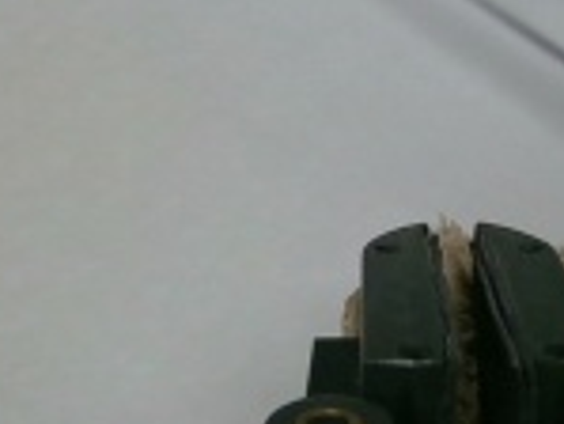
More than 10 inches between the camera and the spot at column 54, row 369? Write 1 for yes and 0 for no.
0

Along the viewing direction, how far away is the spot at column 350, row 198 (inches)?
The depth is 6.6 inches.

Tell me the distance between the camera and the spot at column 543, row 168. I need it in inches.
Around 6.6 inches.

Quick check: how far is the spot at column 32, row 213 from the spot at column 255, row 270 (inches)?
Roughly 1.9 inches.

